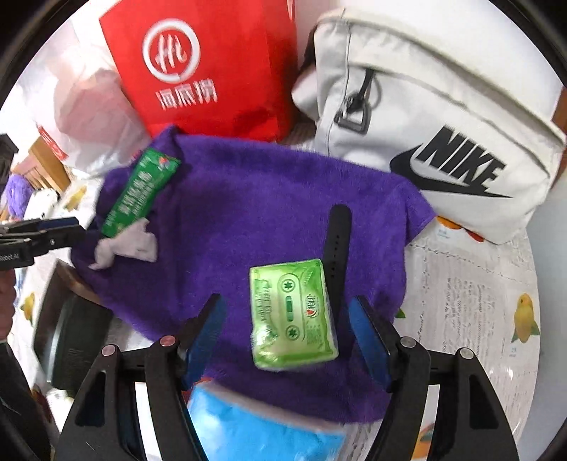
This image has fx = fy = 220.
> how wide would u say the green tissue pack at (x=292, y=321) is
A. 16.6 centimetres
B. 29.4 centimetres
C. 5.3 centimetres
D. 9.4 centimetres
C
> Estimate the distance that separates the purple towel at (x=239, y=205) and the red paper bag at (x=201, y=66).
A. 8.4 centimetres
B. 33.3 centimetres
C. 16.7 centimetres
C
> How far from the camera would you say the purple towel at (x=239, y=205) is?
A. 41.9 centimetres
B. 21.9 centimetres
B
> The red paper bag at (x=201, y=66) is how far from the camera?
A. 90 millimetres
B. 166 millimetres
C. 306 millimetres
B
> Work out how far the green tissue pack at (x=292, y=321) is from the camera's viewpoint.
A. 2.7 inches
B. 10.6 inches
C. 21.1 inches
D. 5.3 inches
D
